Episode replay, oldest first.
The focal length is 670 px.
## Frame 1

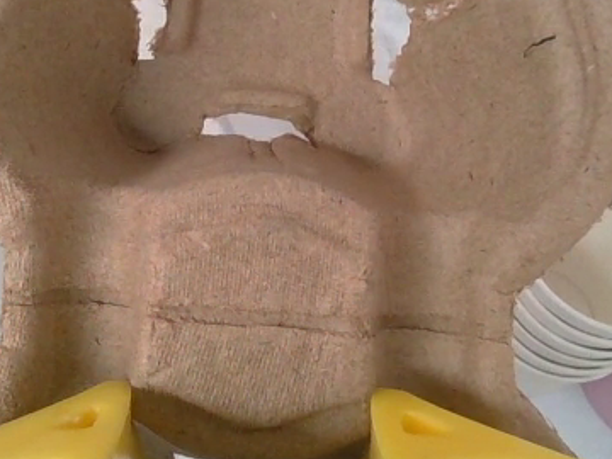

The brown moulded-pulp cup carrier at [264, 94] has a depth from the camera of 12.2 cm.
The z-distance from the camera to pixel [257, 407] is 9.0 cm.
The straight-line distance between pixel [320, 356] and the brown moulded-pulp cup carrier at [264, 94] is 5.2 cm.
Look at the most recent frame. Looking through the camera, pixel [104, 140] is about 10.8 cm away.
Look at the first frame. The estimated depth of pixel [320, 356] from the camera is 9.1 cm.
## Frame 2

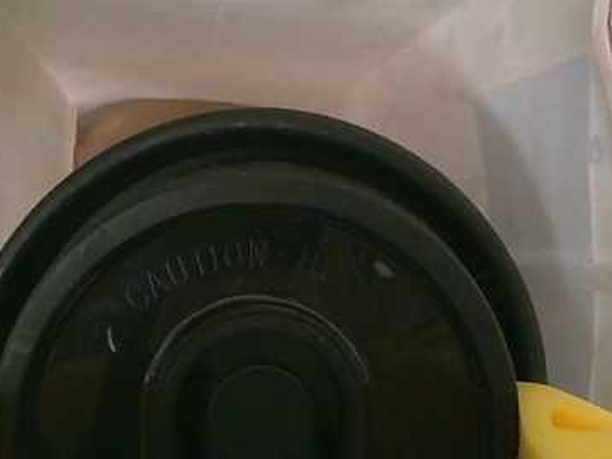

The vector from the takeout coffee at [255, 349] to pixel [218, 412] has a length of 0.9 cm.
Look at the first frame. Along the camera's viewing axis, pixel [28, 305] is 8.8 cm out.
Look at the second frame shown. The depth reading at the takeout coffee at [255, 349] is 8.3 cm.
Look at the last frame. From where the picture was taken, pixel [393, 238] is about 8.4 cm away.
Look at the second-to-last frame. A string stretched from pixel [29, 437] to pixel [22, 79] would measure 4.9 cm.
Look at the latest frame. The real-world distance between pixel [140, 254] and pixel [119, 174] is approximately 1.4 cm.
